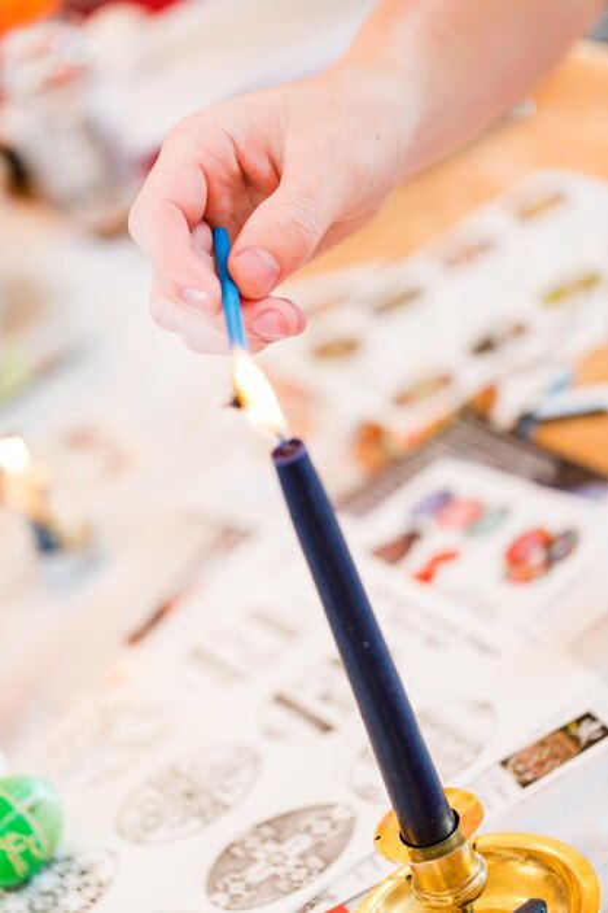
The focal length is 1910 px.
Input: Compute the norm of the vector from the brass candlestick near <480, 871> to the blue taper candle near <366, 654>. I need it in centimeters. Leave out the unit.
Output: 11.5
